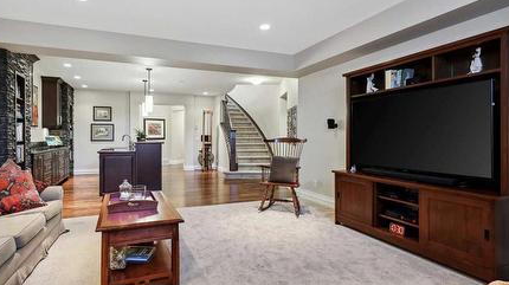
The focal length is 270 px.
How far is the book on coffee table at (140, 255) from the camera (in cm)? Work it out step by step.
Edges: (126, 255), (153, 254)
Physical size: about 22.3 cm
Apparent size = sqrt((153 - 126)^2 + (255 - 254)^2) = 27 px
Distance from the camera = focal length * physical size / apparent size = 270 * 22.3 / 27 = 223.0 cm
